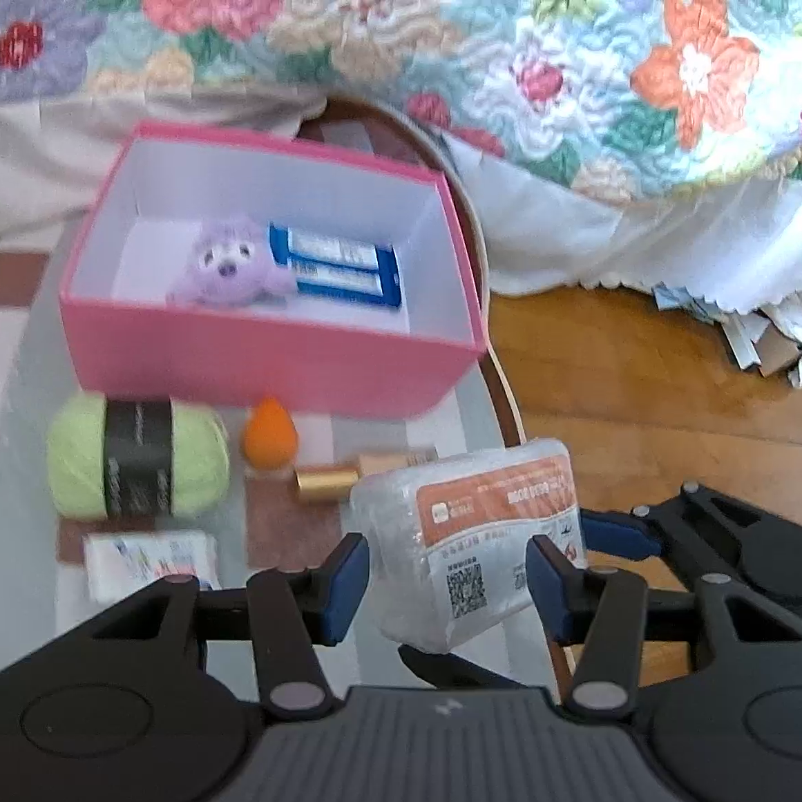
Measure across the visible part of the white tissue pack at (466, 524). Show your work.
True size ≈ 5.4 cm
Opposite edges: (453, 456), (487, 628)
Size in the image = √((487 − 453)² + (628 − 456)²) = 175 px
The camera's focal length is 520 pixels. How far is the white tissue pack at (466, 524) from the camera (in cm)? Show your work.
Depth = focal length × true size ÷ size in the image = 520 × 5.4 ÷ 175 = 16.0 cm
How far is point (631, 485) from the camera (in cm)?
52.2
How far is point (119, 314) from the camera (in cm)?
24.8
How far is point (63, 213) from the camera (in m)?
0.351
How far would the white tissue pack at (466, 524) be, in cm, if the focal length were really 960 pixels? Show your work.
Depth = focal length × true size ÷ size in the image = 960 × 5.4 ÷ 175 = 29.6 cm
